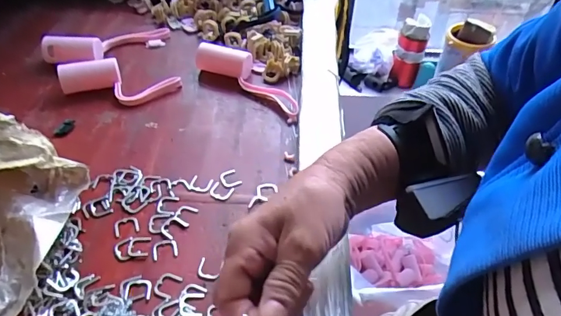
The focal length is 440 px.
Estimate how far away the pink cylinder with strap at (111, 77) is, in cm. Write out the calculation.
Opposite edges: (56, 67), (177, 89)
Actual size ≈ 13.7 cm
Apparent size = √((177 − 56)² + (89 − 67)²) = 123 px
Depth = focal length × actual size / apparent size = 440 × 13.7 / 123 = 49.0 cm
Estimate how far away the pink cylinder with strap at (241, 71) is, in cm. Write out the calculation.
Opposite edges: (196, 50), (298, 104)
Actual size ≈ 13.2 cm
Apparent size = √((298 − 196)² + (104 − 50)²) = 115 px
Depth = focal length × actual size / apparent size = 440 × 13.2 / 115 = 50.5 cm
